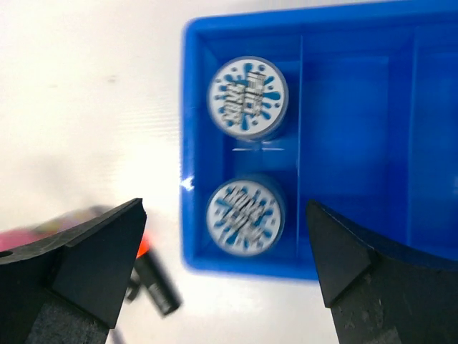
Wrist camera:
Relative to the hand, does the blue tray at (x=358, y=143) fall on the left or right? right
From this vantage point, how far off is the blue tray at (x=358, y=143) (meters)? 0.270
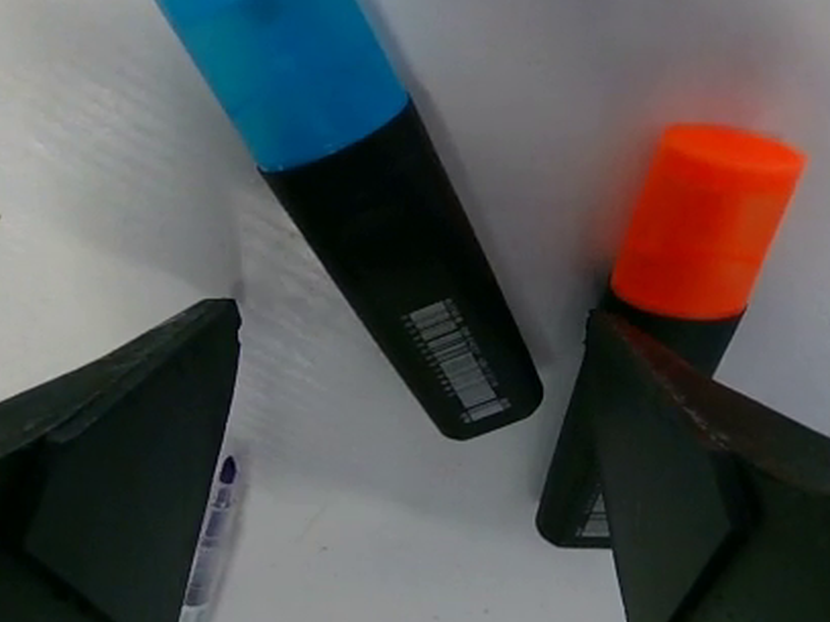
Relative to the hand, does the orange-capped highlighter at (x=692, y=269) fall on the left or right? right
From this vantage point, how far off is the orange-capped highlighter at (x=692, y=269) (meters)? 0.141
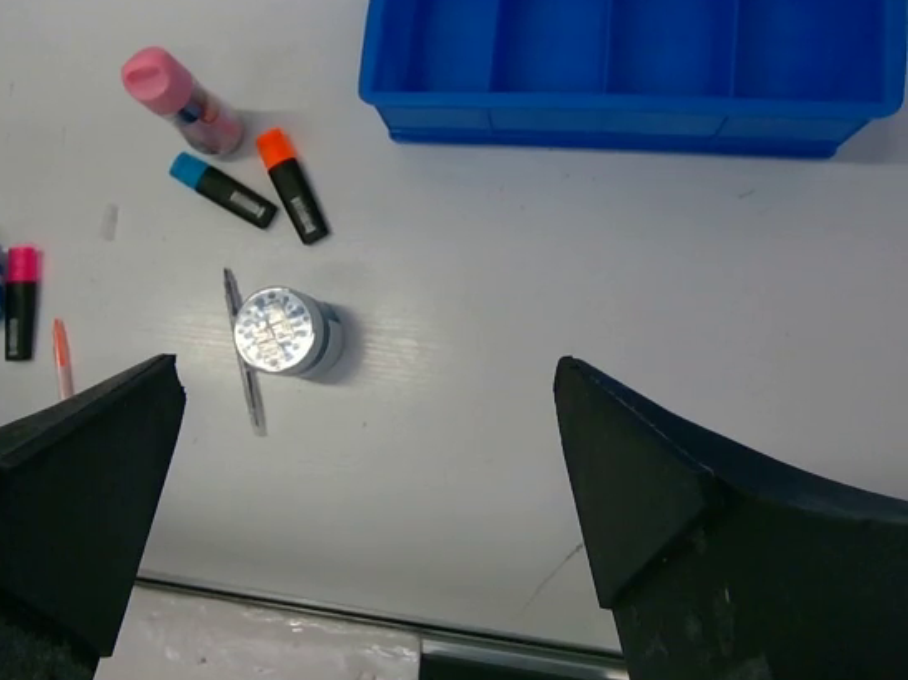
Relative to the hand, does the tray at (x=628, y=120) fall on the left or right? right
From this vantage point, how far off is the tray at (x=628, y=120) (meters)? 0.452
